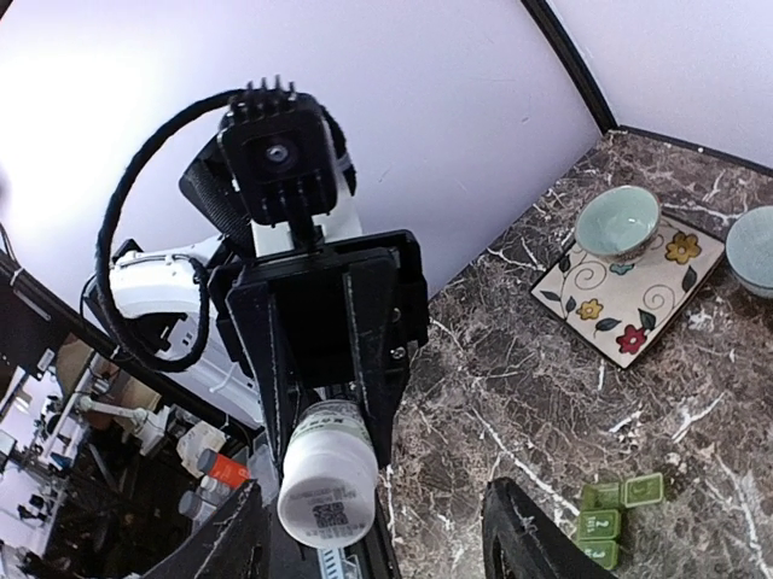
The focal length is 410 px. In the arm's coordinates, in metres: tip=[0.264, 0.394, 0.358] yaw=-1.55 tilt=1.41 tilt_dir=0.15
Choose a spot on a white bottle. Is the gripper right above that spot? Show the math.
White bottle: at (326, 506)
Where the gripper would land: (376, 500)
Error right in the picture ≈ -0.013 m
Error up in the picture ≈ -0.001 m
Picture right, in the arm's axes = (cos(yaw), sin(yaw)) = (cos(-1.55), sin(-1.55)) = (0.021, -1.000)
Picture up, in the arm's axes = (-sin(yaw), cos(yaw)) = (1.000, 0.021)
Move = error right × picture right + error up × picture up = -0.013 × (0.021, -1.000) + (-0.001) × (1.000, 0.021) = (-0.001, 0.013) m
Goal = tip + move = (0.264, 0.394) + (-0.001, 0.013) = (0.263, 0.407) m
Length of the move = √((-0.001)² + 0.013²) = 0.013 m
Lined up (within 0.02 m)? 0.013 < 0.02, so yes
